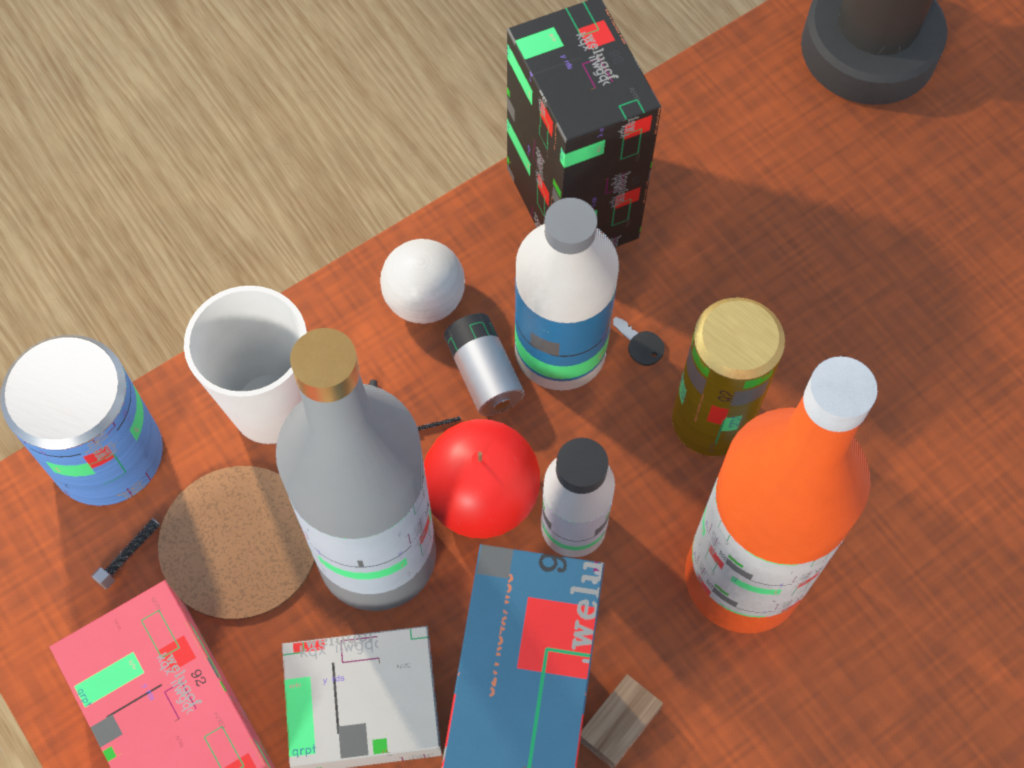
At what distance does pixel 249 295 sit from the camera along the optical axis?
0.90 meters

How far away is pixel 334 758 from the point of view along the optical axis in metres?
0.86

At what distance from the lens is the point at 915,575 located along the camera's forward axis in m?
0.94

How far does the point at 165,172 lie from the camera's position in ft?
6.23

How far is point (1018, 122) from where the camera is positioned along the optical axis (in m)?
1.07

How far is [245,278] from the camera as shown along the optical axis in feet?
6.03

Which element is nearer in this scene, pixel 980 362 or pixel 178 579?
pixel 178 579

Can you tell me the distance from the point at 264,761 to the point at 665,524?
0.29 metres

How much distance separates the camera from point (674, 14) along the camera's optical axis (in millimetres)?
2003

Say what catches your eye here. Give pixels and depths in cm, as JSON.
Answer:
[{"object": "cup", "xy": [247, 357], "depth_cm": 96.1}]

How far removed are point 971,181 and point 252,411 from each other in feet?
1.77

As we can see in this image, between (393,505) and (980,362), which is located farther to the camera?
(980,362)

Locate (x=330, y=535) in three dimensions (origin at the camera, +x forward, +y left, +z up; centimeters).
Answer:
(78.9, 9.8, -8.2)

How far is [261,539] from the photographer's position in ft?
3.08

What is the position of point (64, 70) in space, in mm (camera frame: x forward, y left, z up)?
(1963, 599, 420)

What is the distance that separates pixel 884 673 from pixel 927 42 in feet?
1.50

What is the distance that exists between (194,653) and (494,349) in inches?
10.79

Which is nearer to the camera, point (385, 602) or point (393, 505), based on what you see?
point (393, 505)
